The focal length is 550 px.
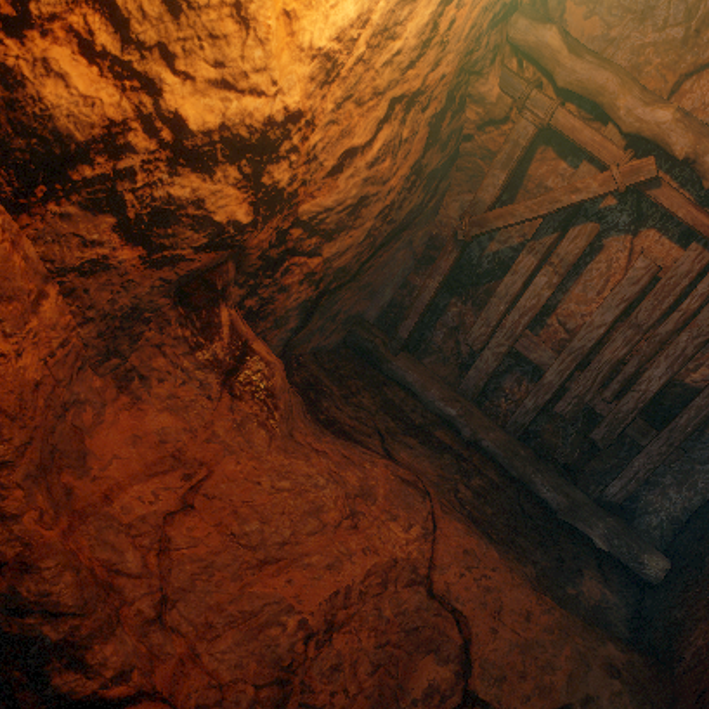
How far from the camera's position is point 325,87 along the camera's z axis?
3.74 meters

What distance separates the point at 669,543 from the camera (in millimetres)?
5909

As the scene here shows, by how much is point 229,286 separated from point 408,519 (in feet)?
7.65

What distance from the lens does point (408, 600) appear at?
3944mm

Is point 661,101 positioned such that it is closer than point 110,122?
No

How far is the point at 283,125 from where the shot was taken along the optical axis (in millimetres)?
3638

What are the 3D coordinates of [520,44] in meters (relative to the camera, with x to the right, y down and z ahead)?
(1.53, -2.74, 5.22)

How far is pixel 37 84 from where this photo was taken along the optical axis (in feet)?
8.68

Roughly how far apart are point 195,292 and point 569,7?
4363mm

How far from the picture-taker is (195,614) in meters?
3.21

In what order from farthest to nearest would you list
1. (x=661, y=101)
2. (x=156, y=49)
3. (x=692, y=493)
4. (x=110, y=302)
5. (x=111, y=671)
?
(x=692, y=493)
(x=661, y=101)
(x=110, y=302)
(x=156, y=49)
(x=111, y=671)

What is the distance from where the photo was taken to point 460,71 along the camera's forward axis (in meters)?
5.23

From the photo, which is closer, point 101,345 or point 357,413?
point 101,345

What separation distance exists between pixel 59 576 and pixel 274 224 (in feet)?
8.83

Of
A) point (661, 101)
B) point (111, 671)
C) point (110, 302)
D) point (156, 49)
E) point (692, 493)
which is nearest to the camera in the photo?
point (111, 671)

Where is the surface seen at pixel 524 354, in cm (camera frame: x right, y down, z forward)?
(192, 2, 607)

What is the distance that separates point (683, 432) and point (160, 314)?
494 centimetres

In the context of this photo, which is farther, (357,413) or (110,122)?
(357,413)

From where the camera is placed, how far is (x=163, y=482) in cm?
386

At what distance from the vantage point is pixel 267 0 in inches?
118

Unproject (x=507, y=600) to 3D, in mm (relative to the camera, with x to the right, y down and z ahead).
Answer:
(1260, 2038, 4230)

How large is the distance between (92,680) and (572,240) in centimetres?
522

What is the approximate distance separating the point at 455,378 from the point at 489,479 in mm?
1418
